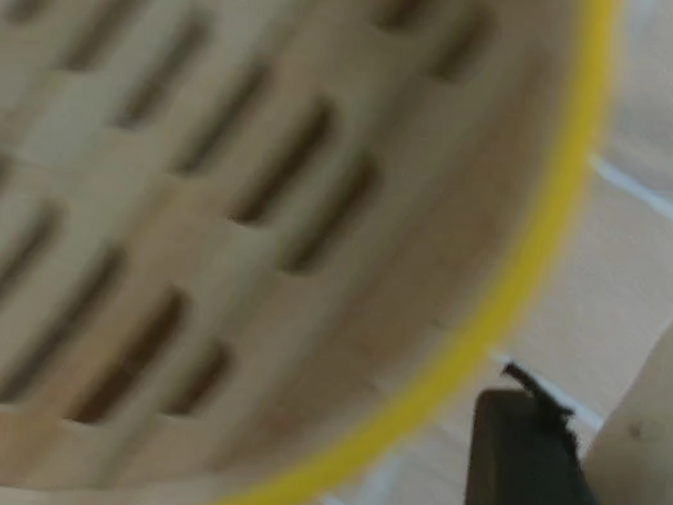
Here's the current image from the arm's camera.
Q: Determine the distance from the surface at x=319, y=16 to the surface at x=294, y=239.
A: Around 1.8 inches, point to point.
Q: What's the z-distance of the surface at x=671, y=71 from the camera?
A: It's about 10.6 inches away.
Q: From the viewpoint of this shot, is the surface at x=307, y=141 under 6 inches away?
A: no
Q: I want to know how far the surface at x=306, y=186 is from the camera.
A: I'd estimate 9.0 inches.
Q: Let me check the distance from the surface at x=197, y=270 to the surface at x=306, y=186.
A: They're about 1.1 inches apart.
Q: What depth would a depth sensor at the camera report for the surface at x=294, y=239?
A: Estimated at 9.0 inches.
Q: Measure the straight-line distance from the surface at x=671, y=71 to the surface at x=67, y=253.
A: The distance is about 5.6 inches.
